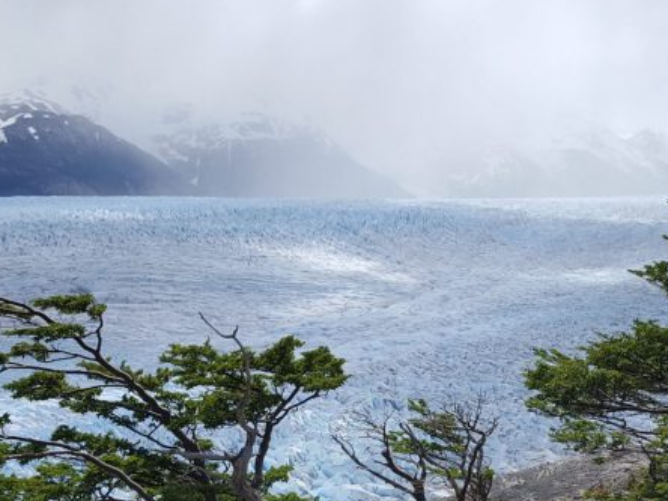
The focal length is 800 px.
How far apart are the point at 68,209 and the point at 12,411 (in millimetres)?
35983

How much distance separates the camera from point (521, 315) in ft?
148

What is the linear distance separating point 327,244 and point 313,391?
47.5 meters

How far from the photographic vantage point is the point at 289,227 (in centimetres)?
6060

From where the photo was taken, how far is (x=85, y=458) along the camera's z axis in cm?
863

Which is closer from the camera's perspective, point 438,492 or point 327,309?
point 438,492

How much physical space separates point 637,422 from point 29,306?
24446 mm

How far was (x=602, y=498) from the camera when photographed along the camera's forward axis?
13076 mm

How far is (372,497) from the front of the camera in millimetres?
27861

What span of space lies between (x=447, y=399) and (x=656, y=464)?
20.9 meters

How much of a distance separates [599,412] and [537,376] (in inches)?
51.4

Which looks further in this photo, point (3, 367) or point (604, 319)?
point (604, 319)

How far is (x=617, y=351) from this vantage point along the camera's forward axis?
12834 mm

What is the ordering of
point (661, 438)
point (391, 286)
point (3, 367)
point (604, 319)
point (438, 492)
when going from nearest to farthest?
point (3, 367), point (661, 438), point (438, 492), point (604, 319), point (391, 286)

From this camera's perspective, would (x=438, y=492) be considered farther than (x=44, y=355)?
Yes

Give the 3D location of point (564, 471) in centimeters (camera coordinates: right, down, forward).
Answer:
(919, 882, 3040)

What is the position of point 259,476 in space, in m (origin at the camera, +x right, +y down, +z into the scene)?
(-0.91, 2.84, 10.14)

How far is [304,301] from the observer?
49.5 metres

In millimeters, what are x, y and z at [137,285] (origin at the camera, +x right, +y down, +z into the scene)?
(-11495, 2205, 50800)

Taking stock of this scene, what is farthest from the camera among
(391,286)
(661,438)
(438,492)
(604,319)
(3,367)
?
(391,286)

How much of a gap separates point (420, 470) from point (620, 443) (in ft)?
11.6

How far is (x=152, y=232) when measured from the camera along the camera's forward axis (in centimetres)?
5920

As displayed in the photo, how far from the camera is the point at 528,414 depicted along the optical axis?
1287 inches
